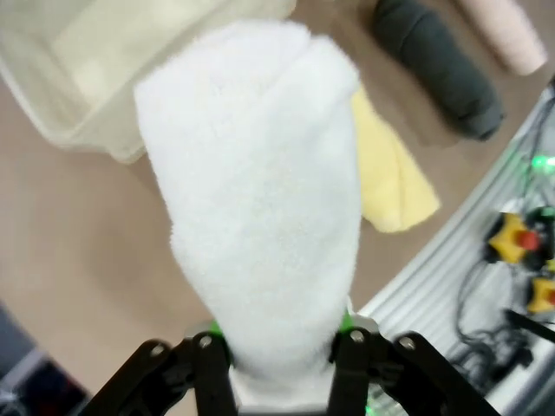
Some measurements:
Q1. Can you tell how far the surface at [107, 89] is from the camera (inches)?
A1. Around 12.7 in

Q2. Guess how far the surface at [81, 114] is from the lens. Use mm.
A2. Around 306 mm

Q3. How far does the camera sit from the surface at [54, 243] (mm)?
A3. Around 337 mm

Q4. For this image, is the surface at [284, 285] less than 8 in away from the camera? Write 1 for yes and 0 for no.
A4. 1

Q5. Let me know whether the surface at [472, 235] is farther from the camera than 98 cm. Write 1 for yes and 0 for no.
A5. 0

